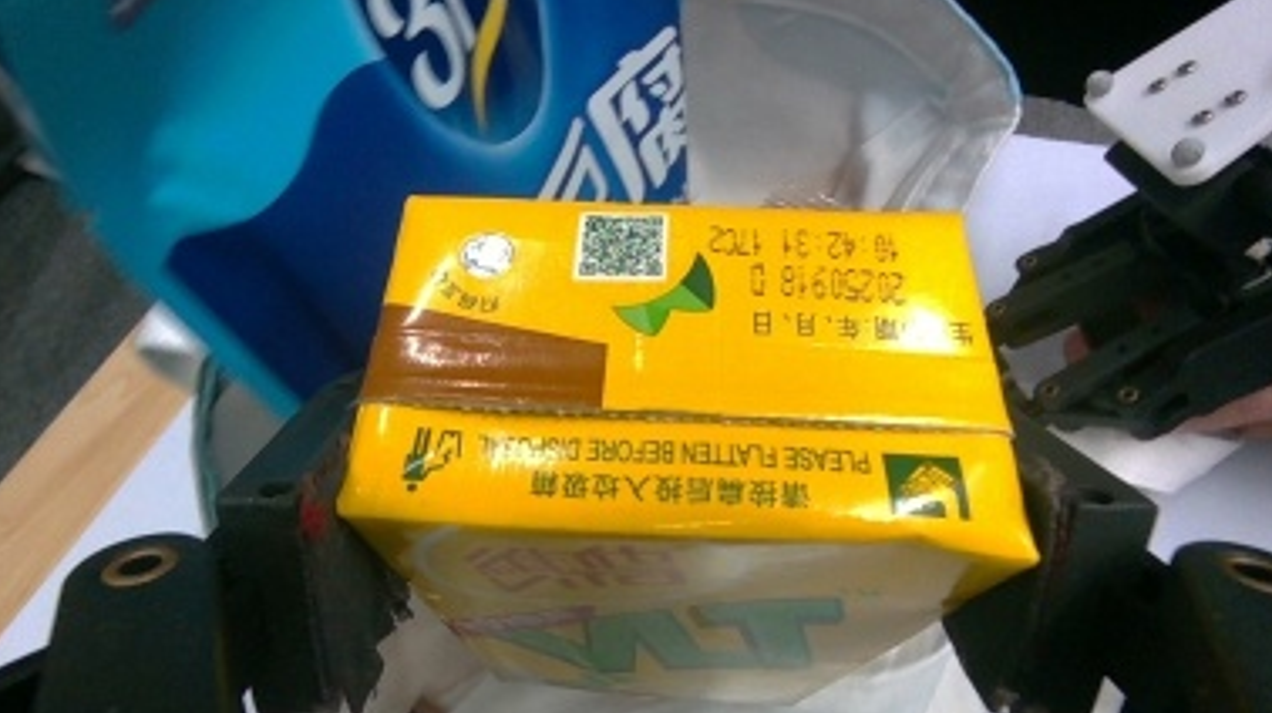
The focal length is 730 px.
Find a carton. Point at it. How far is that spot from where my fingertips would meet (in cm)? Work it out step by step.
Where the fingertips would meet: pixel (641, 439), depth ≈ 11.4 cm
Carton: pixel (681, 485), depth ≈ 7.1 cm
Forward = object depth - fingertip depth = 7.1 - 11.4 = -4.3 cm
Right of the fingertips ≈ 0.0 cm
Down from the fingertips ≈ 0.2 cm
Distance = sqrt(forward^2 + right^2 + down^2) = sqrt((-4.3)^2 + 0.0^2 + 0.2^2) = 4.3 cm
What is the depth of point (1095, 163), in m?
0.351
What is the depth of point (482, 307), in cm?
8.1
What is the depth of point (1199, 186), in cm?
19.1
